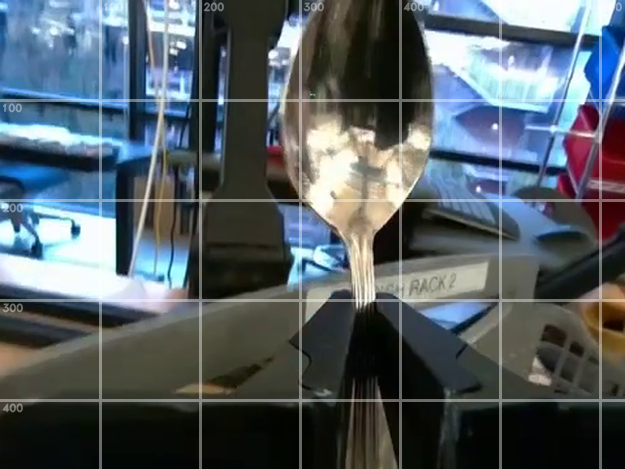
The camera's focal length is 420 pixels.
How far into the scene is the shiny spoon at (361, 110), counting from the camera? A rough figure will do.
12 cm
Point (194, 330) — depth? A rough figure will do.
11 cm
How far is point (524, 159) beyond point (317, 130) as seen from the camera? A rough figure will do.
282 cm
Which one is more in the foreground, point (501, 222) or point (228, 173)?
point (228, 173)
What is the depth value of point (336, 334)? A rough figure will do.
8 cm
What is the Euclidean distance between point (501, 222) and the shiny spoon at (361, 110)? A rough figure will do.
76 cm
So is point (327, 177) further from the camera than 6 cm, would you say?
yes
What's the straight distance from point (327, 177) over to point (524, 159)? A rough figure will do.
322 cm
